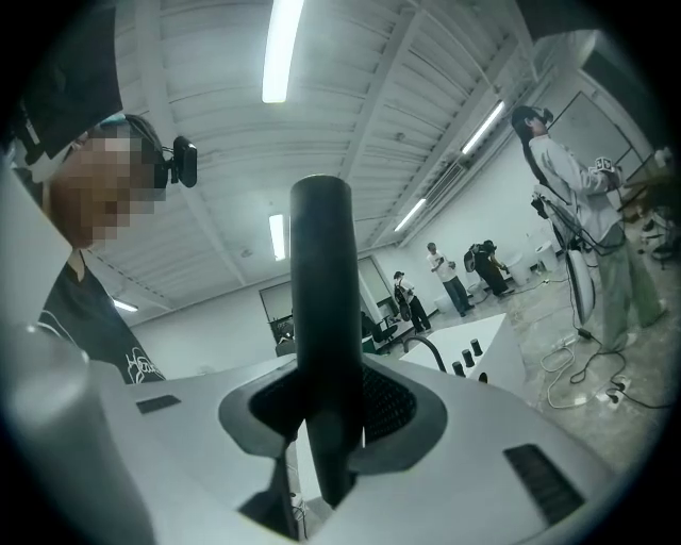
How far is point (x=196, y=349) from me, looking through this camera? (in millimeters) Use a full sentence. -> The distance between the lens and point (x=196, y=349) is 2551 millimeters.
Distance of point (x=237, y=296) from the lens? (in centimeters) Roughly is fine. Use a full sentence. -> From the viewpoint of this photo, point (x=237, y=296) is 328 centimeters away.
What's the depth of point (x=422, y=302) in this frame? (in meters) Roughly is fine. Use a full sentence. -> The camera is separated from point (x=422, y=302) by 4.39 meters.
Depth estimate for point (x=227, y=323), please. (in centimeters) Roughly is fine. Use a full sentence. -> The estimated depth of point (x=227, y=323) from the camera is 299 centimeters.
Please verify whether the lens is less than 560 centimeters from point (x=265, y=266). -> yes
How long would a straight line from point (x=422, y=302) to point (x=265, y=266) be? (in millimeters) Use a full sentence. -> Measured point to point, point (x=422, y=302) and point (x=265, y=266) are 4322 millimeters apart.
